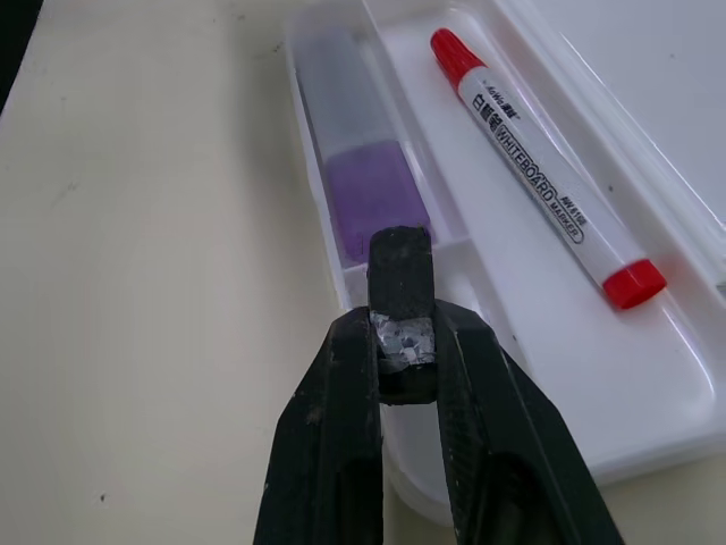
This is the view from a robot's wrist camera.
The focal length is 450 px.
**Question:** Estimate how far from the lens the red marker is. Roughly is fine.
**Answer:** About 0.15 m.

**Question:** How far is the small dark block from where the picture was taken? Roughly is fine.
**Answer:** About 0.10 m.

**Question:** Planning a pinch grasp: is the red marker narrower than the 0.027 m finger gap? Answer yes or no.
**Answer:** Yes.

